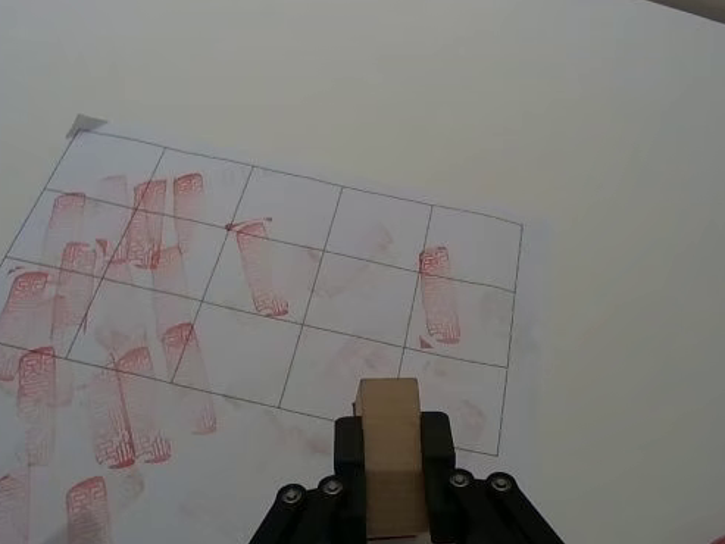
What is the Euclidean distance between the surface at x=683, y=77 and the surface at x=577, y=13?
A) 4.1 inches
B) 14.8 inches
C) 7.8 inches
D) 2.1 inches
D
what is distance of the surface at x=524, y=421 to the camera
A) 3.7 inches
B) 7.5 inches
B
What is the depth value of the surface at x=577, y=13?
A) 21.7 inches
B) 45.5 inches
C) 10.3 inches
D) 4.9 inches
C
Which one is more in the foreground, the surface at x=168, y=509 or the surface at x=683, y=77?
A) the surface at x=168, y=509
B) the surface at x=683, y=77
A
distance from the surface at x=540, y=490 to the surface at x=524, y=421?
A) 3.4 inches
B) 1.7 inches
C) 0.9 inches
C
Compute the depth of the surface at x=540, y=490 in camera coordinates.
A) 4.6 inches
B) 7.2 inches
B
